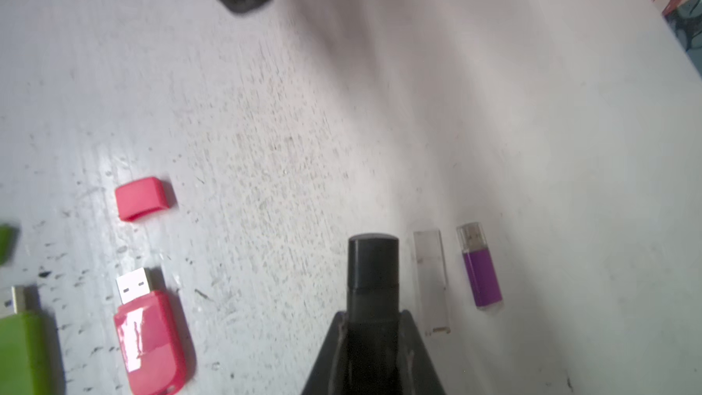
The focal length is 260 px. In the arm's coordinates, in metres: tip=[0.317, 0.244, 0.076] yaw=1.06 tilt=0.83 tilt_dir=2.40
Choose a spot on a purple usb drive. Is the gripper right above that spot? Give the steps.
Purple usb drive: pixel (477, 256)
Where the gripper would land: (373, 325)
Offset right in the picture ≈ 0.081 m
Offset up in the picture ≈ 0.027 m
Picture right, in the arm's axes = (cos(yaw), sin(yaw)) = (cos(1.06), sin(1.06)) = (0.489, 0.872)
Picture up, in the arm's axes = (-sin(yaw), cos(yaw)) = (-0.872, 0.489)
Move = offset right × picture right + offset up × picture up = 0.081 × (0.489, 0.872) + 0.027 × (-0.872, 0.489) = (0.016, 0.084) m
Goal = tip + move = (0.317, 0.244) + (0.016, 0.084) = (0.333, 0.328) m
Distance to move = √(0.016² + 0.084²) = 0.086 m
Lined up (within 0.02 m)? 0.086 ≥ 0.02, so no
